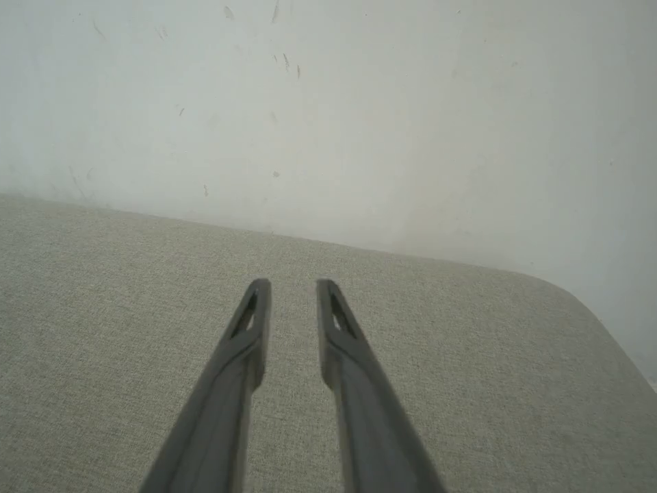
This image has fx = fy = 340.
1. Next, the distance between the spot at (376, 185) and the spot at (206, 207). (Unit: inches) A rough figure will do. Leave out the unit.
12
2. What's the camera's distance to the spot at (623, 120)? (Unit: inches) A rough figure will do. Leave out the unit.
18
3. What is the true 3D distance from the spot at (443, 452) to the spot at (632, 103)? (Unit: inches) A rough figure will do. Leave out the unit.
19
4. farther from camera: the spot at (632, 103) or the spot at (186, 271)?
spot at (632, 103)
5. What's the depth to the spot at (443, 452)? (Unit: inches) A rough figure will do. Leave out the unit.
9
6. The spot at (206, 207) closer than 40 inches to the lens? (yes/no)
yes
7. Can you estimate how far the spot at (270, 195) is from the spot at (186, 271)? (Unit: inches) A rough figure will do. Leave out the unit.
10
